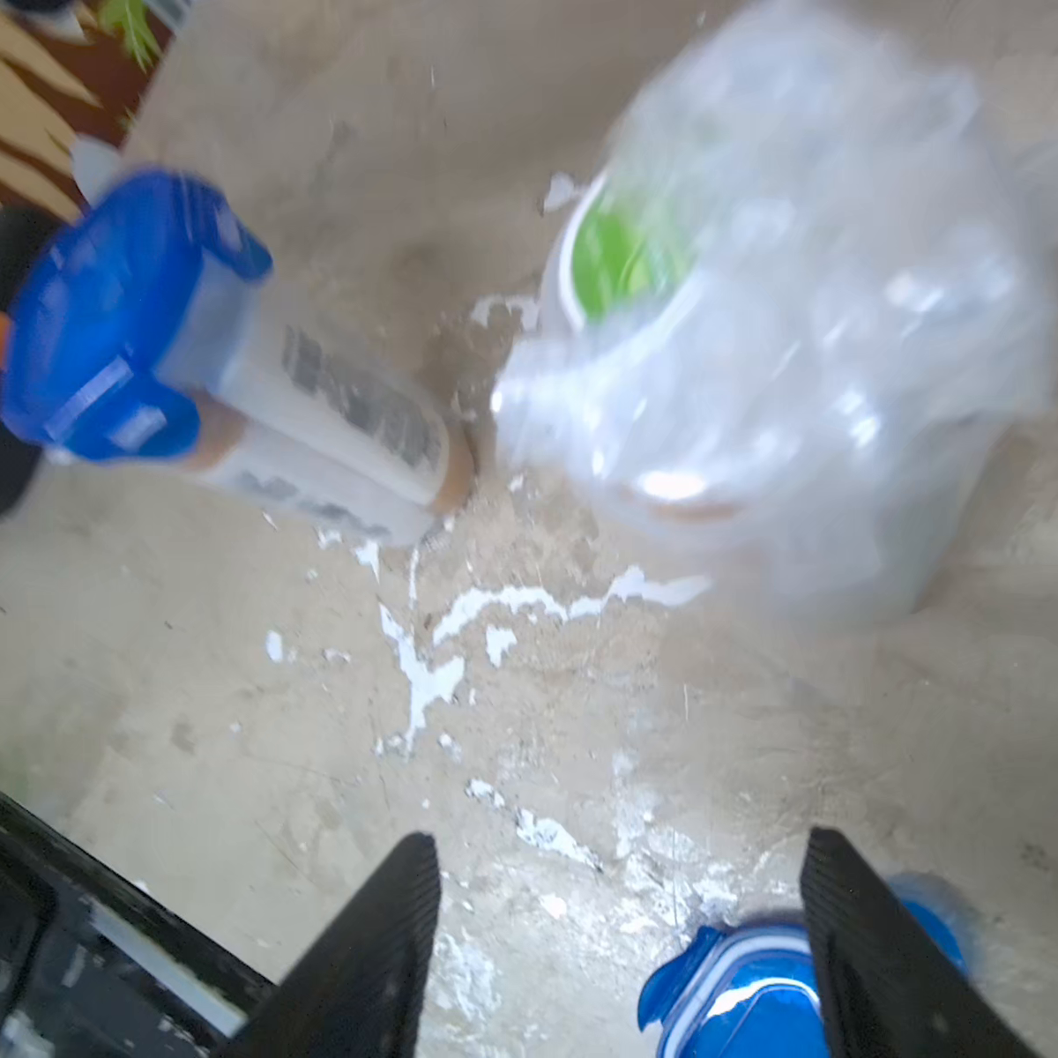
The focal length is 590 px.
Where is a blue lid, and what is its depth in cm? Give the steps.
Pixel: (104, 295)
Endpoints: (69, 451), (189, 175)
Size in pixels = √((189 − 69)² + (451 − 175)²) = 301 px
True size ≈ 8.4 cm
Depth = focal length × true size / size in pixels = 590 × 8.4 / 301 = 16.5 cm
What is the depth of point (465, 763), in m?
0.252
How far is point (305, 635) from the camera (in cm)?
31.3
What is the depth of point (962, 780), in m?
0.181
